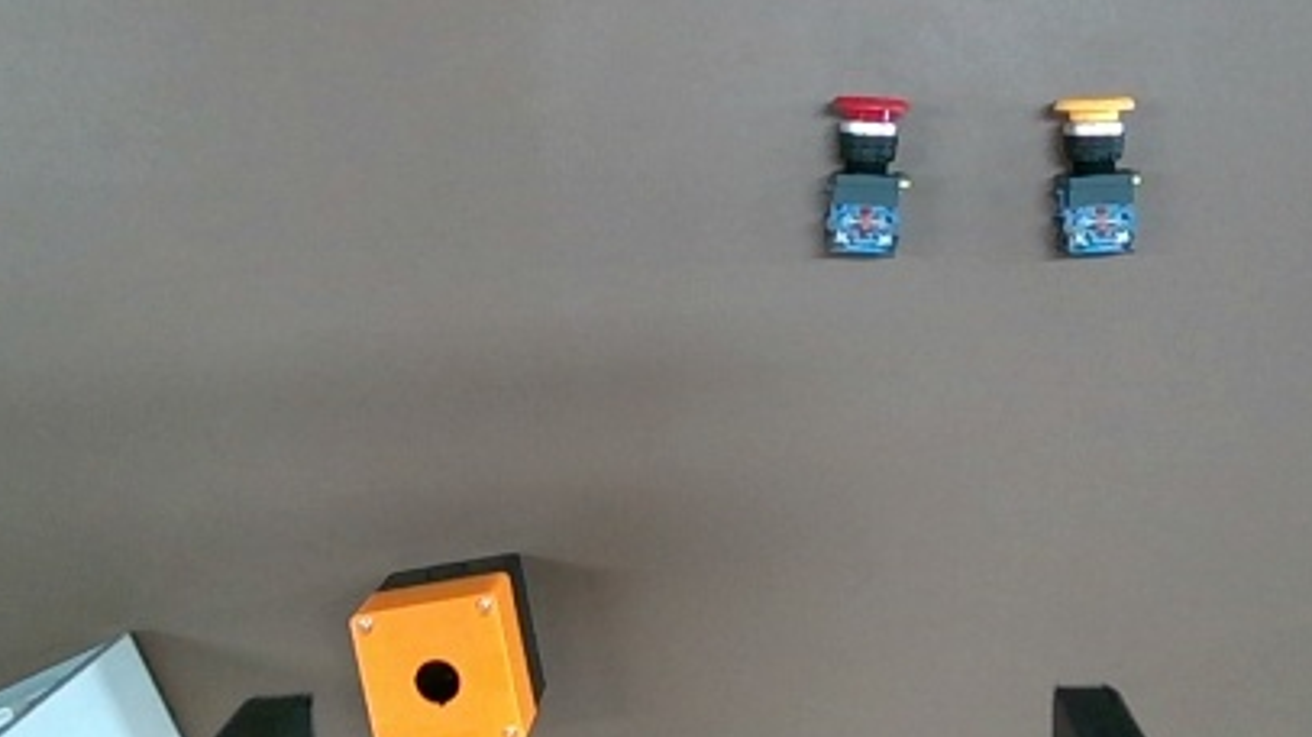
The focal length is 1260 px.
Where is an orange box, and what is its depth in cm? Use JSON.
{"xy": [447, 641], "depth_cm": 59.2}
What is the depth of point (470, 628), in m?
0.592
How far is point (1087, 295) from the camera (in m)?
0.640
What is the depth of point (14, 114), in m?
0.632
